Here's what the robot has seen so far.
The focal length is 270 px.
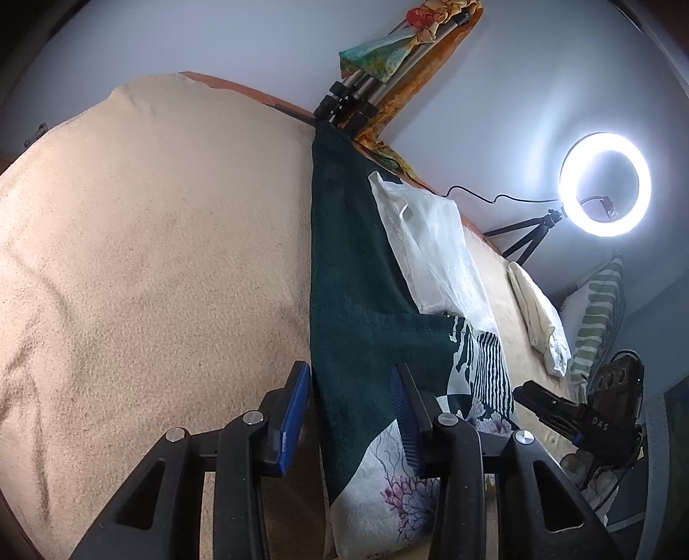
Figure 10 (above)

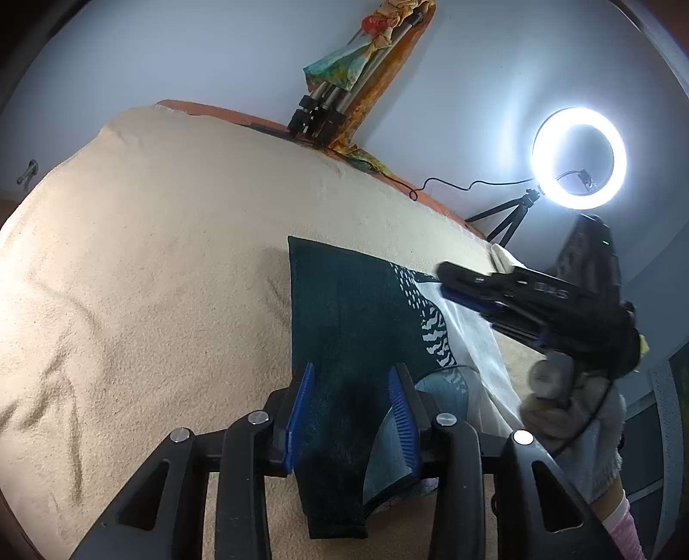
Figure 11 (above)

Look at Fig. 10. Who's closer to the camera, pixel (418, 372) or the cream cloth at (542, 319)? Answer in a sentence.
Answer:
Of the two, pixel (418, 372) and the cream cloth at (542, 319), the one nearest the camera is pixel (418, 372).
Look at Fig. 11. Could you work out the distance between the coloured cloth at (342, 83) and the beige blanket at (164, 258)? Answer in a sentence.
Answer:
The vector from the coloured cloth at (342, 83) to the beige blanket at (164, 258) has a length of 33.4 cm.
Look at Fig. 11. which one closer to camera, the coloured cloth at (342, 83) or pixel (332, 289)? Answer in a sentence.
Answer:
Weighing the coloured cloth at (342, 83) against pixel (332, 289) for camera distance, the nearer is pixel (332, 289).
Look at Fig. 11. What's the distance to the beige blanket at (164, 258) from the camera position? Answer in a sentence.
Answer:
The camera is separated from the beige blanket at (164, 258) by 14.7 cm.
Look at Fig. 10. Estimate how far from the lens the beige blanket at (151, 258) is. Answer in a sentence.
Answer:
The beige blanket at (151, 258) has a depth from the camera of 11.0 cm.
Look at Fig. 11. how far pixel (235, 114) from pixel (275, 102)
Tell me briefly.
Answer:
The distance of pixel (235, 114) from pixel (275, 102) is about 7.3 cm.
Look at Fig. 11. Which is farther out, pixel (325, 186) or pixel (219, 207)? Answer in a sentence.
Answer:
Seen from the camera, of pixel (325, 186) and pixel (219, 207) the further one is pixel (325, 186).
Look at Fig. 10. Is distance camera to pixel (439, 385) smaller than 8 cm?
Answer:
No.
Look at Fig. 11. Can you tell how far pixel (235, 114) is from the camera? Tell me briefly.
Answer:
Pixel (235, 114) has a depth from the camera of 32.2 cm.
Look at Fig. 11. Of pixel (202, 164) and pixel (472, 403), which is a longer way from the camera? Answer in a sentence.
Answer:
Checking pixel (202, 164) against pixel (472, 403), the farther from the camera turns out to be pixel (202, 164).
